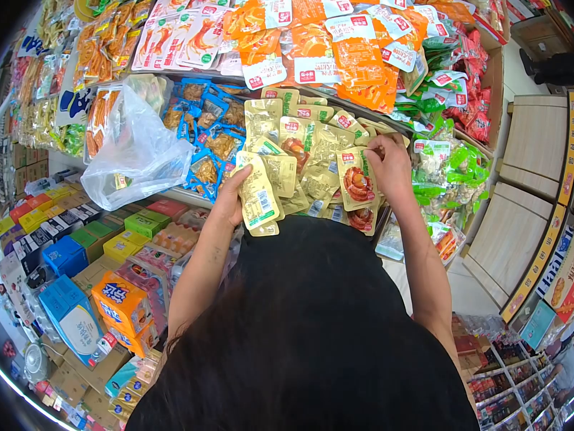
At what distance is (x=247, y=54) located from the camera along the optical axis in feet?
0.905

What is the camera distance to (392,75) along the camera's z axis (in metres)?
0.253

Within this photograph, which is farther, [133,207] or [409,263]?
[133,207]

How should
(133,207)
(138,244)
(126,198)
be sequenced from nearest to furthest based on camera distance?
(126,198), (138,244), (133,207)

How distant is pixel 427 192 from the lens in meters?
0.385

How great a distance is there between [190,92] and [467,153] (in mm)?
589

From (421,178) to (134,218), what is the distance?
139.6cm

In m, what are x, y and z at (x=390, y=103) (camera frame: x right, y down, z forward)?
(0.153, -0.172, 0.276)

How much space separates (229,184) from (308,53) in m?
0.257

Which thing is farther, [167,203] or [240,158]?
[167,203]

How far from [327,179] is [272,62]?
23.5 centimetres

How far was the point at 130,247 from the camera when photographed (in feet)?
3.018

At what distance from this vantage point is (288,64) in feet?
0.922

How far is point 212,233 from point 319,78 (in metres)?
0.310

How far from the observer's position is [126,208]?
1214 millimetres

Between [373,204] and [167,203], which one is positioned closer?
[373,204]

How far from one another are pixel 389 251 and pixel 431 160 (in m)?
0.230

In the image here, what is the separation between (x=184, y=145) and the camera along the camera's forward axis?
0.316 meters

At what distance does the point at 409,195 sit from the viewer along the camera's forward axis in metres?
0.309

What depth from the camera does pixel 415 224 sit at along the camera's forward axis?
0.990ft

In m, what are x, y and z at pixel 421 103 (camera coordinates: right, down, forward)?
(0.229, -0.198, 0.294)

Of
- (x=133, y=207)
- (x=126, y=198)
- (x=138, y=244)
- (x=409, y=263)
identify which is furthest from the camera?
(x=133, y=207)

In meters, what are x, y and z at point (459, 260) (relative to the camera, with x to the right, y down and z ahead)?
(1.301, 0.338, 1.267)
